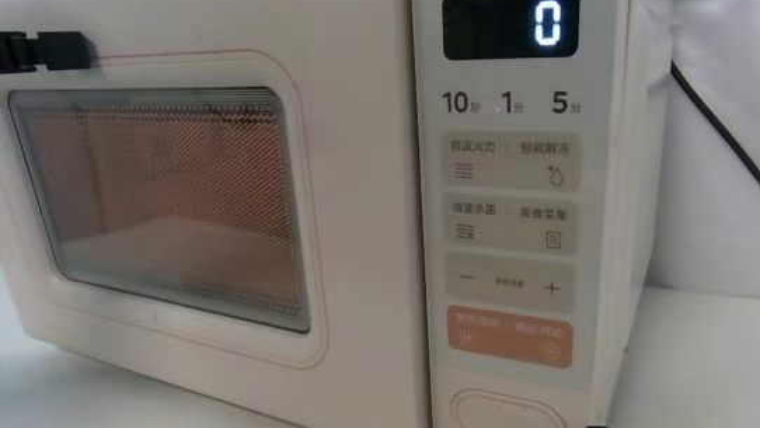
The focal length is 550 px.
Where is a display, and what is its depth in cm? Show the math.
Location: (512, 25)
Edge pixels: (444, 25), (578, 20)
Size in pixels = √((578 − 444)² + (25 − 20)²) = 134 px
Real size ≈ 5.1 cm
Distance = focal length × real size ÷ size in pixels = 550 × 5.1 ÷ 134 = 20.9 cm
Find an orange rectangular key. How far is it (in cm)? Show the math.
Location: (512, 337)
Edge pixels: (448, 326), (572, 346)
Size in pixels = √((572 − 448)² + (346 − 326)²) = 126 px
Real size ≈ 5.7 cm
Distance = focal length × real size ÷ size in pixels = 550 × 5.7 ÷ 126 = 24.9 cm
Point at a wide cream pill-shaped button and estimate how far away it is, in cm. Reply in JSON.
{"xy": [509, 421], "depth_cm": 26.5}
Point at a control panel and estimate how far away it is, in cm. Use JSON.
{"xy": [512, 204], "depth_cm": 22.6}
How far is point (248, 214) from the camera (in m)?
0.295
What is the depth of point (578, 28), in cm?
19.5
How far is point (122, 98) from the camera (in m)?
0.299
